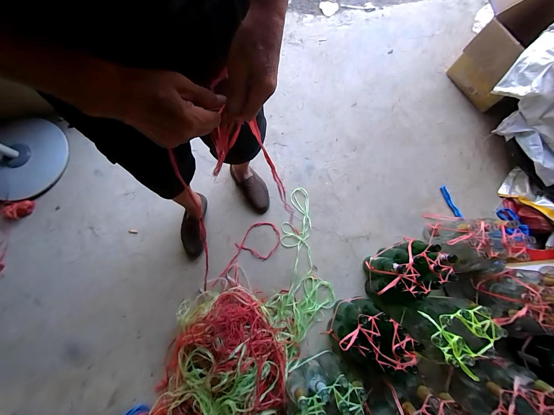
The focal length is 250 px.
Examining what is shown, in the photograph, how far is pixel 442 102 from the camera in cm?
134.9

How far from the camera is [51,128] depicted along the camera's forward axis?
1.28 m

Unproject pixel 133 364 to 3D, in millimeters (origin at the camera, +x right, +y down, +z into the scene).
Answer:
(-602, 659, 1063)

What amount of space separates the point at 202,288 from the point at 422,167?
3.994 ft

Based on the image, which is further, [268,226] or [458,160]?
[458,160]

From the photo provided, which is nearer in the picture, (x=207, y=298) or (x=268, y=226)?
(x=207, y=298)

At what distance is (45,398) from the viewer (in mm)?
1077

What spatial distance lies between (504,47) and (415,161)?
0.64 metres

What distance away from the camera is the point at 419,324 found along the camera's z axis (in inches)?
37.65

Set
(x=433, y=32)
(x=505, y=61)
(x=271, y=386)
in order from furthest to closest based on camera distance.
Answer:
(x=433, y=32) > (x=505, y=61) > (x=271, y=386)

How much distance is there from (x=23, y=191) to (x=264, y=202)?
1161 millimetres

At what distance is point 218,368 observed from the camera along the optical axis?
895 mm

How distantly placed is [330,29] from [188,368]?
1.87 metres

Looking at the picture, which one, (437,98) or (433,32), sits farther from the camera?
(433,32)

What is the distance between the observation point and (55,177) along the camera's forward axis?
125.1 centimetres

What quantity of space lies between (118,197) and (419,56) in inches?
71.45

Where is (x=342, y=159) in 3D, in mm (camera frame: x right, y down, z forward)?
(327, -237, 1259)

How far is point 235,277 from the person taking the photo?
108.9 cm

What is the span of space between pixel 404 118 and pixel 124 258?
1.55 meters

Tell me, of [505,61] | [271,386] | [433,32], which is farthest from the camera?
[433,32]

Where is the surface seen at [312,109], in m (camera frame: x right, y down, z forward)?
(0.186, -0.513, 1.333)

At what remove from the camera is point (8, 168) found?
120.5 cm

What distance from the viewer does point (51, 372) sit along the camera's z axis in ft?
3.57
